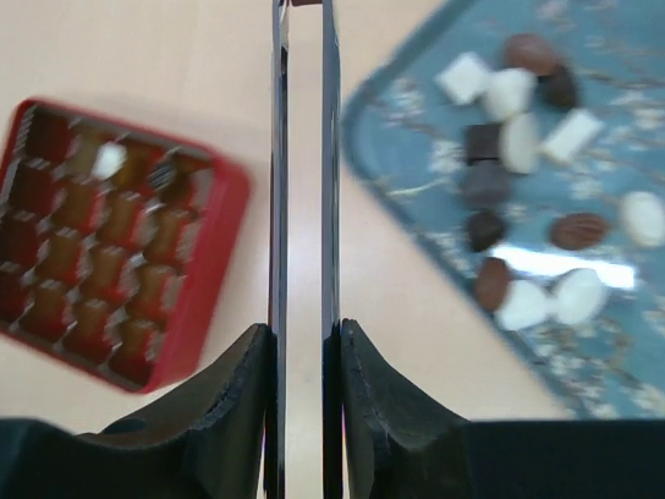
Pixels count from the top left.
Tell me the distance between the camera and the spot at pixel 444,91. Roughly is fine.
35 centimeters

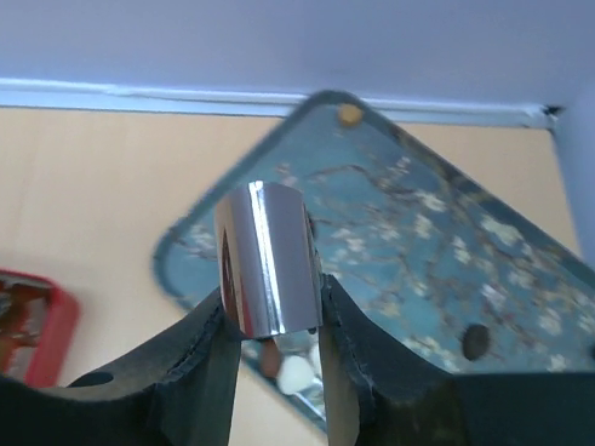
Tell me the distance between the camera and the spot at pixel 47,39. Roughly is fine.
49 centimeters

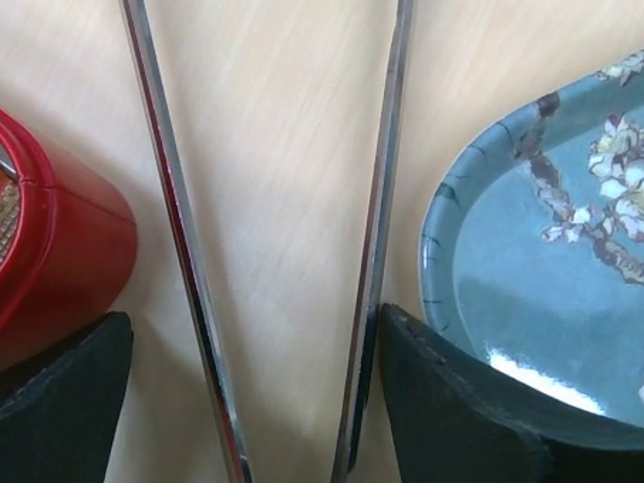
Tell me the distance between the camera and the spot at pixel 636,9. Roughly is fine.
17 centimeters

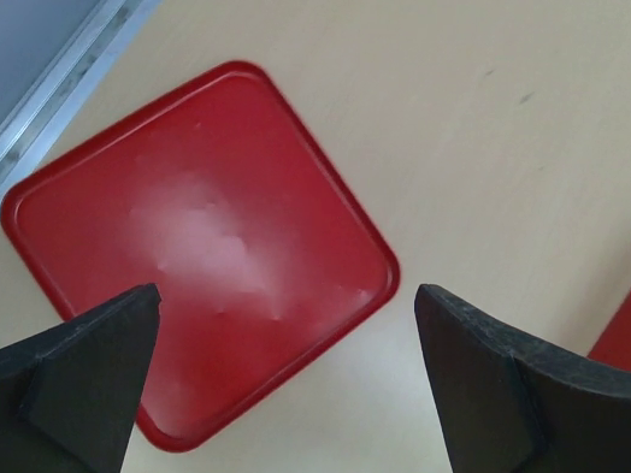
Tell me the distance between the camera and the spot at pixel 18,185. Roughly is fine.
27 centimeters

